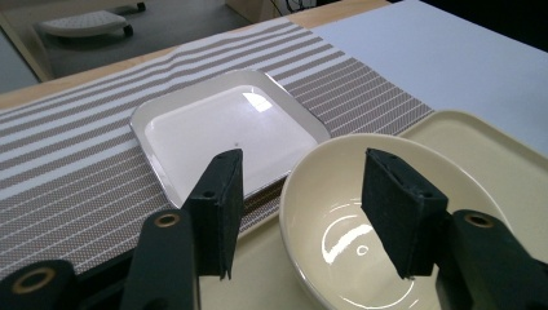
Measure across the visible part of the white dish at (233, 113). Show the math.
Physical span ≈ 15.1 cm
Edges: (154, 170), (295, 99)
Apparent span = sqrt((295 - 154)^2 + (170 - 99)^2) = 158 px
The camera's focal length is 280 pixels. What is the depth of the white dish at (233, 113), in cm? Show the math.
Depth = focal length * physical span / apparent span = 280 * 15.1 / 158 = 26.8 cm
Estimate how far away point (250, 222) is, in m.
0.214
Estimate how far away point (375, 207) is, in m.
0.094
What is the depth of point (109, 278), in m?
0.064
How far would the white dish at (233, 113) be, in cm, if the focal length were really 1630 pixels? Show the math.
Depth = focal length * physical span / apparent span = 1630 * 15.1 / 158 = 155.8 cm
